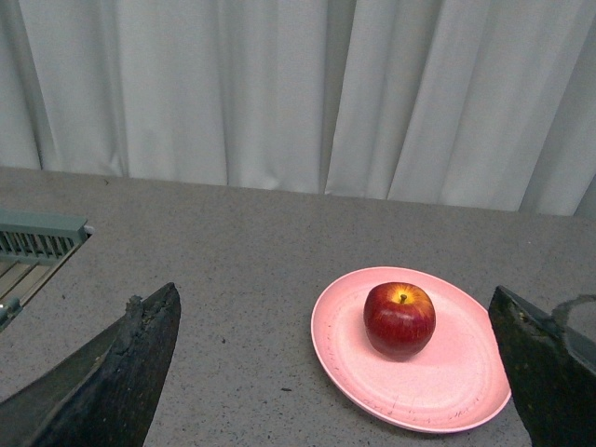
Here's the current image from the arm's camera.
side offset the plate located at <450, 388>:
Right by 15 cm.
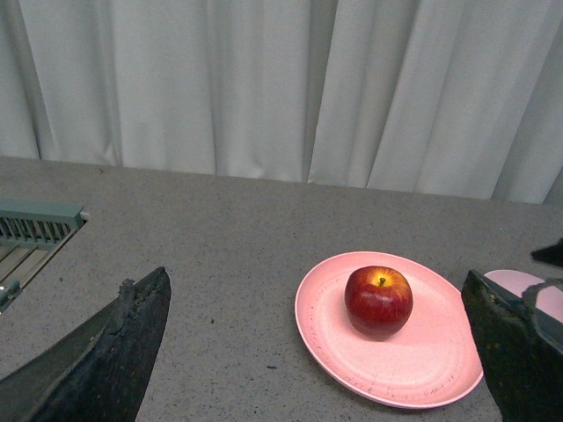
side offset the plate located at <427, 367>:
Right by 16 cm.
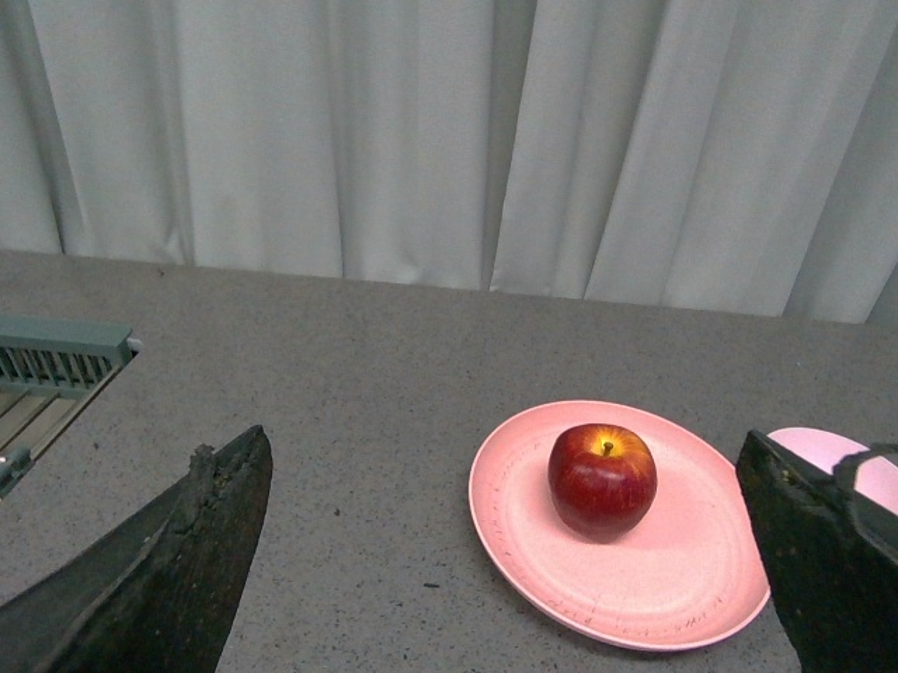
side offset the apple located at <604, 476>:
Right by 10 cm.
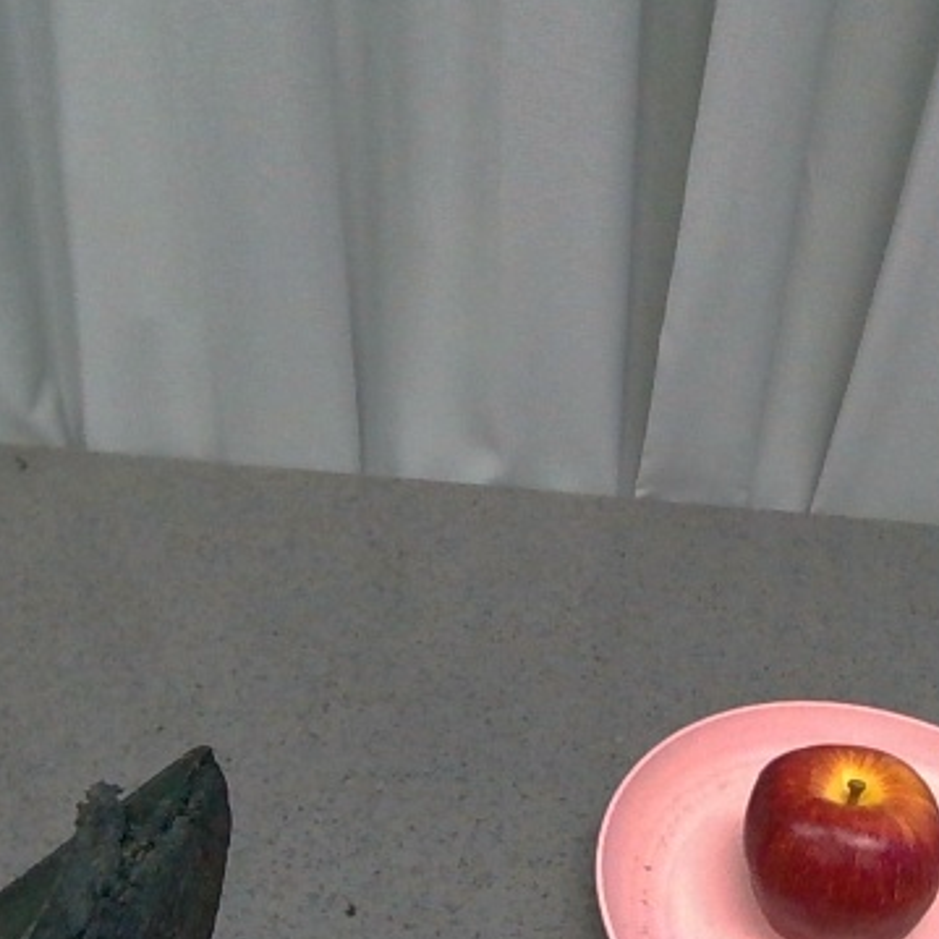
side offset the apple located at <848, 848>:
Right by 10 cm.
